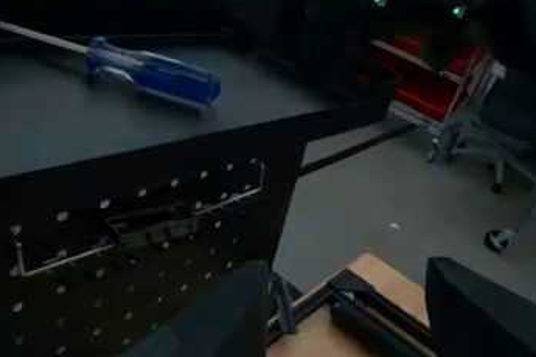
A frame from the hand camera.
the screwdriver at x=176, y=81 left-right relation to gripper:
left
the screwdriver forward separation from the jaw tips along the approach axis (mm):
256
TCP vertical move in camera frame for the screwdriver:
up
